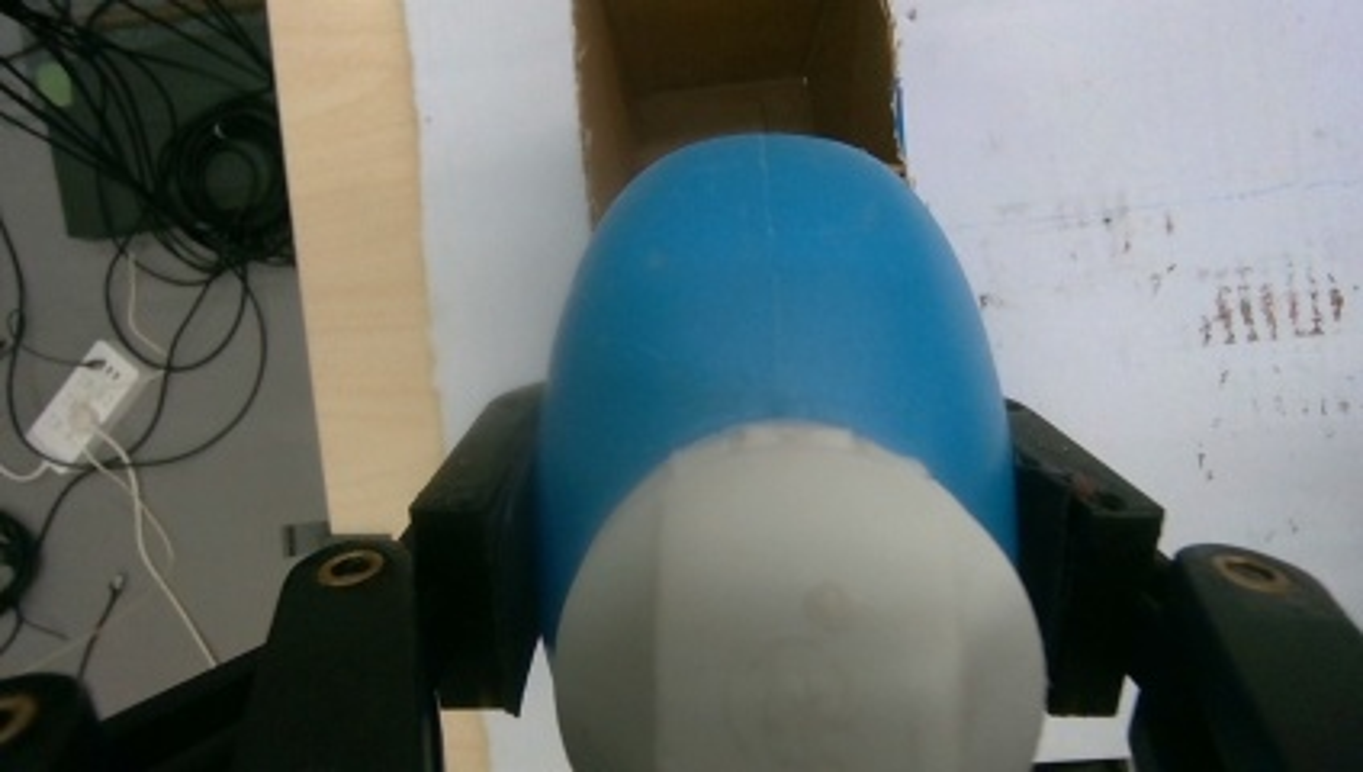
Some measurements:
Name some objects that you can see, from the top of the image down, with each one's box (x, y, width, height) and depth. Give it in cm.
1. cardboard box: [575, 0, 328, 222]; 35.3 cm
2. black cable: [116, 235, 96, 55]; 112.3 cm
3. white power strip: [26, 341, 119, 132]; 114.4 cm
4. black cable: [0, 511, 39, 103]; 117.3 cm

